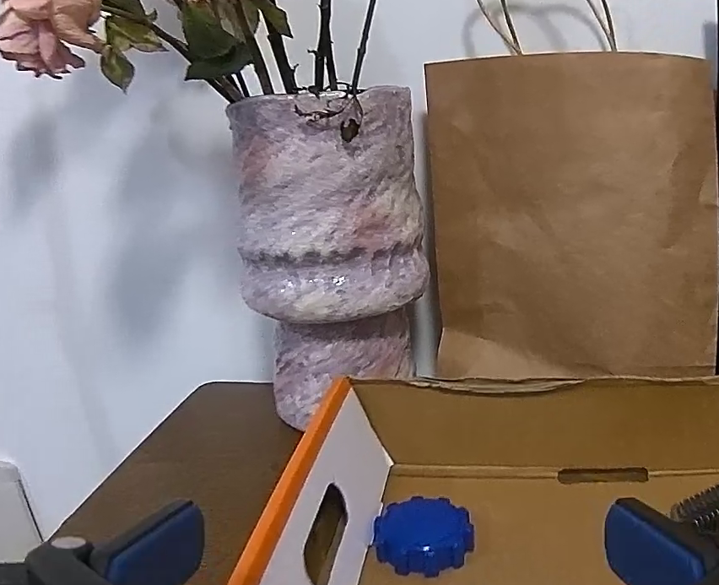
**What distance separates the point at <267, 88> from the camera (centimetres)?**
The point at <267, 88> sits about 37.7 centimetres away.

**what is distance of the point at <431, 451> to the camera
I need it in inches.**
Around 15.0 inches.

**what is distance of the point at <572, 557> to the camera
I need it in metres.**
I'd estimate 0.297 metres.

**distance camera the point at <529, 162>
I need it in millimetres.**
411 millimetres, roughly.

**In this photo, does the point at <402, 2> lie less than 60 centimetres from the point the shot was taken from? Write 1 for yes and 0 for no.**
1

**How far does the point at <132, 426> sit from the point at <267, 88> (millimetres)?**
Roughly 425 millimetres.

